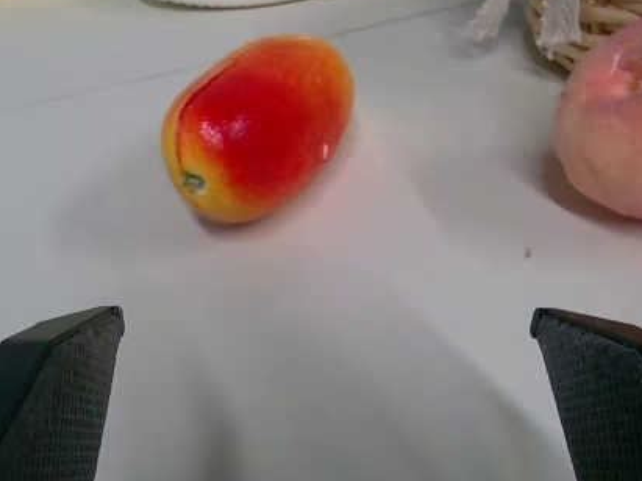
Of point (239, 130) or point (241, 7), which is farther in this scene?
point (241, 7)

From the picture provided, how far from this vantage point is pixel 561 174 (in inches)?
9.45

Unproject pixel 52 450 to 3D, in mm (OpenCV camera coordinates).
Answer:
(-33, 26, 71)

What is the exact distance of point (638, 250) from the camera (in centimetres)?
20.3

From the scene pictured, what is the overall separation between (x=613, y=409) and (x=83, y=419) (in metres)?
0.072

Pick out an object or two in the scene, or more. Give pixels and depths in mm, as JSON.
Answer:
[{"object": "mango", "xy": [260, 127], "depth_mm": 200}]

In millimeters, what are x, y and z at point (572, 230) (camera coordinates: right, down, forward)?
(84, -3, 213)

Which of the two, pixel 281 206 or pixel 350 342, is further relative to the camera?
pixel 281 206

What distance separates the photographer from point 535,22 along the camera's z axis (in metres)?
0.306

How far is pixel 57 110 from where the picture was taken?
317 mm

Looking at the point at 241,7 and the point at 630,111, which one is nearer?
the point at 630,111

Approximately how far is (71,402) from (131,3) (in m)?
0.429

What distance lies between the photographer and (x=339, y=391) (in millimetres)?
165

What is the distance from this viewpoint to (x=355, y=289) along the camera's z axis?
19.8cm

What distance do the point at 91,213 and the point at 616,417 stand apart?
210 mm

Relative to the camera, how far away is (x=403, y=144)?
0.265m

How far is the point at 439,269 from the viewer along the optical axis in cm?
20.3

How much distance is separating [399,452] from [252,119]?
0.111m
